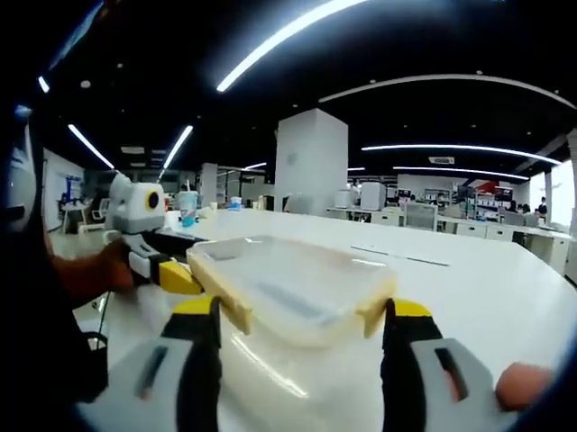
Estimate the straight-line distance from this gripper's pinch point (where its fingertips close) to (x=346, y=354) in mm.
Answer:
79

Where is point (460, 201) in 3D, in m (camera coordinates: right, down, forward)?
(4.755, -0.526, 4.070)

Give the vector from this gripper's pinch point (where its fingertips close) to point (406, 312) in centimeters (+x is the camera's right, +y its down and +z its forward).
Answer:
(4.6, -0.5, -4.7)

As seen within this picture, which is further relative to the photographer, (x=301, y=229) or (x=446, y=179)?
(x=446, y=179)

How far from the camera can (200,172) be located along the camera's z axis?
5.259 m

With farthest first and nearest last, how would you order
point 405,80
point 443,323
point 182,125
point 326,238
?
point 182,125 → point 405,80 → point 326,238 → point 443,323

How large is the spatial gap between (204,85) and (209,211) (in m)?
2.643

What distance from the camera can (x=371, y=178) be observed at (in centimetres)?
570.3

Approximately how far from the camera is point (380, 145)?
4.418 metres

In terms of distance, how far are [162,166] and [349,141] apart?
5.918 meters

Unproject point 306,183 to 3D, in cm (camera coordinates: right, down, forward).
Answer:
(14.7, -62.1, 324.8)

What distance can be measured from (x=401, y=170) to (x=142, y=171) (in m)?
8.715

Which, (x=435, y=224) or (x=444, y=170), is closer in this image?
(x=435, y=224)

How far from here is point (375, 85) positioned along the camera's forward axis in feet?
6.931

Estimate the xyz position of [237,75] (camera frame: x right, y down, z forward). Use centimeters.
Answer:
(-86.3, -204.2, 201.6)

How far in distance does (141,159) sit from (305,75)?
593.5 cm

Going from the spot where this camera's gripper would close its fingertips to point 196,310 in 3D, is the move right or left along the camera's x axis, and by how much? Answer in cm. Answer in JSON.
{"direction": "left", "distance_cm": 6.5}

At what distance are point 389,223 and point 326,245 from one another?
199.6cm

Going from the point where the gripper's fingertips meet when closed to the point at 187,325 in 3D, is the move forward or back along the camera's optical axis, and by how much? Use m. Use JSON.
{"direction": "back", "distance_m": 0.060}

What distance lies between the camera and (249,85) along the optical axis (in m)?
2.500

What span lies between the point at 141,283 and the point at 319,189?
10.216 feet

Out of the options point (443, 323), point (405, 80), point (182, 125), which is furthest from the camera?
point (182, 125)

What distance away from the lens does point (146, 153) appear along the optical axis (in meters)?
4.614

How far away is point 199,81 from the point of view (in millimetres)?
2179

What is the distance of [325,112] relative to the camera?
3.226 meters

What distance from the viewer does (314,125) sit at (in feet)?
10.144

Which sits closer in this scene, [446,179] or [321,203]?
[321,203]
